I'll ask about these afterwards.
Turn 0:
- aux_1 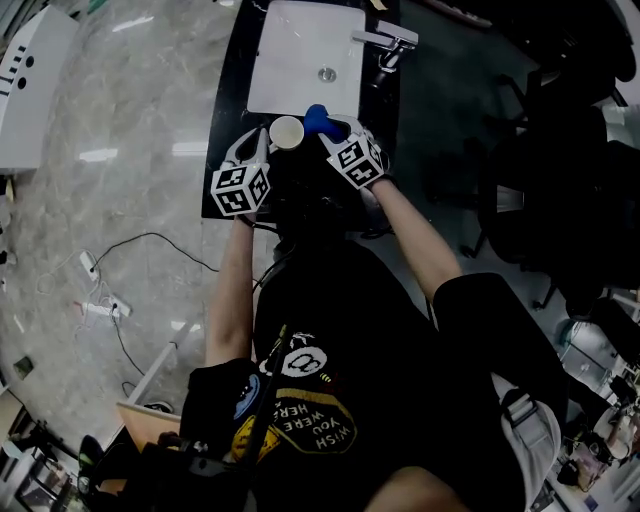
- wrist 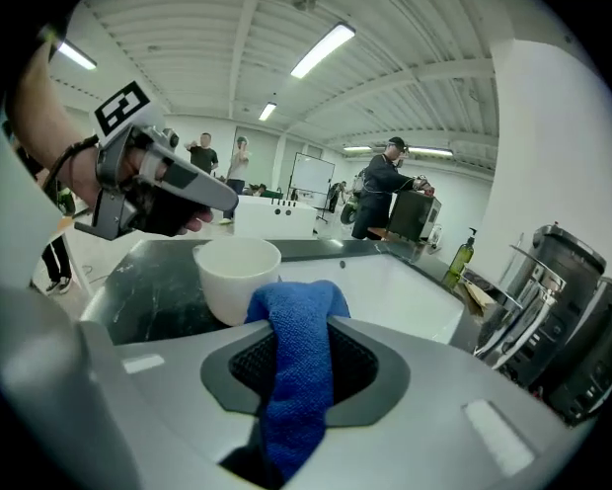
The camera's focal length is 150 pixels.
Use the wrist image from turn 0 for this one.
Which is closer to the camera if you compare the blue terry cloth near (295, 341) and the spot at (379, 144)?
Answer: the blue terry cloth near (295, 341)
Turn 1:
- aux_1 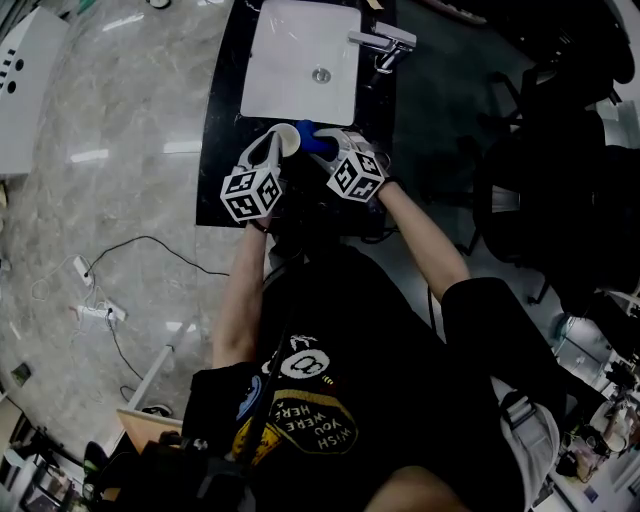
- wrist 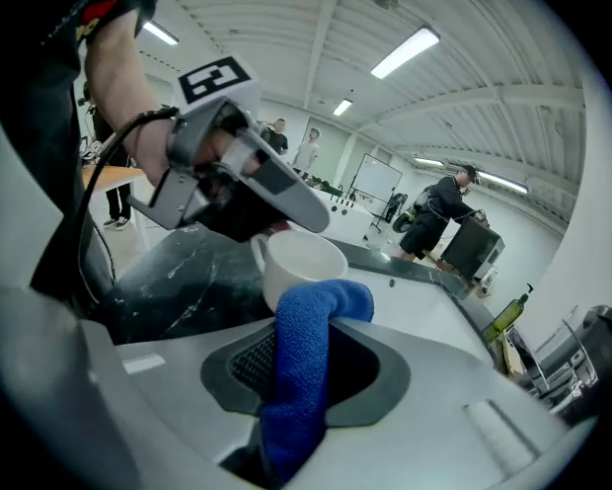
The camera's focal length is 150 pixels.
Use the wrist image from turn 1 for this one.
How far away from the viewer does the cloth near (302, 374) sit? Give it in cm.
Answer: 7.2 cm
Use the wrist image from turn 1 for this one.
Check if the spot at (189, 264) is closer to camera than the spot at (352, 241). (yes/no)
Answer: yes
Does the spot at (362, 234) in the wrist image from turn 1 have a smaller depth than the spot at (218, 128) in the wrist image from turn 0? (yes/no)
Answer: yes
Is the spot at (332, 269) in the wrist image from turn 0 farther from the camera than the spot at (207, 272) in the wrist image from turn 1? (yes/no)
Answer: yes
